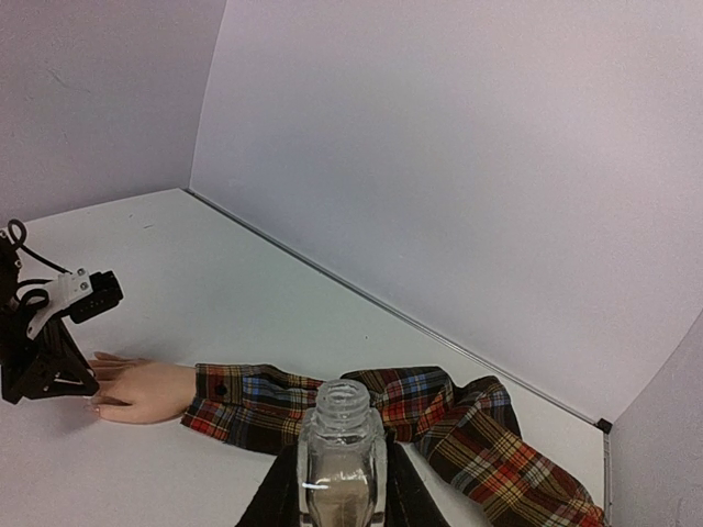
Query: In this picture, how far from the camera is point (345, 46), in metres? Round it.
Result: 0.65
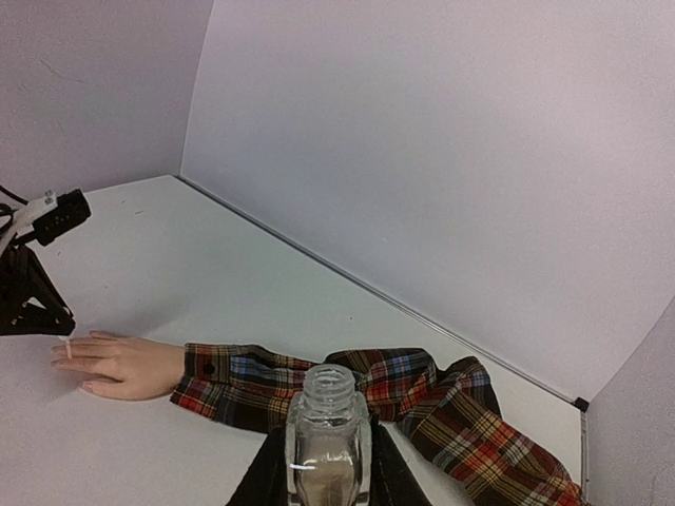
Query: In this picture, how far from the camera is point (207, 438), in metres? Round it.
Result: 0.34
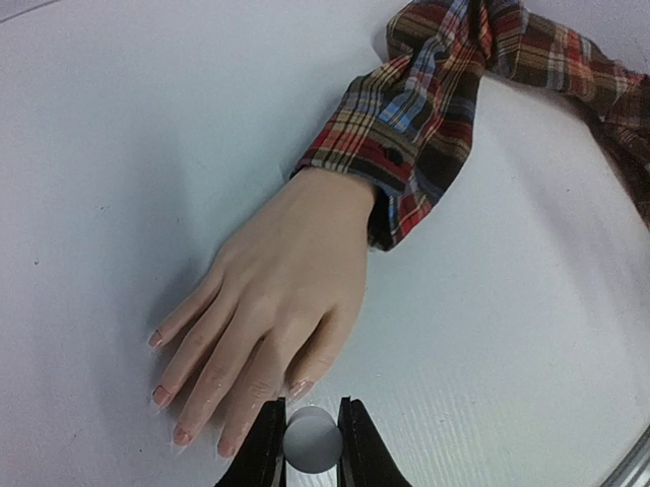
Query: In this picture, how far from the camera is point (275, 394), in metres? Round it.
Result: 0.17
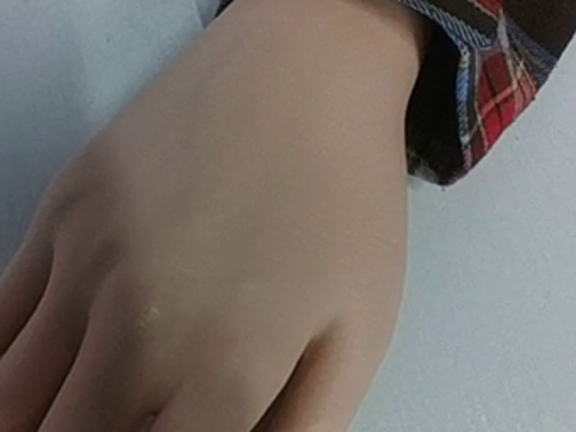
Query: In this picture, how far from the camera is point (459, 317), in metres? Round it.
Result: 0.16
